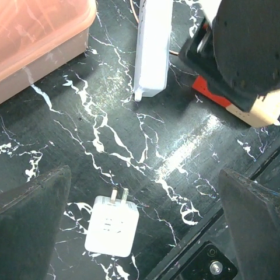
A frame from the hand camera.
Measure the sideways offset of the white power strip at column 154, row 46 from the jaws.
10 mm to the right.
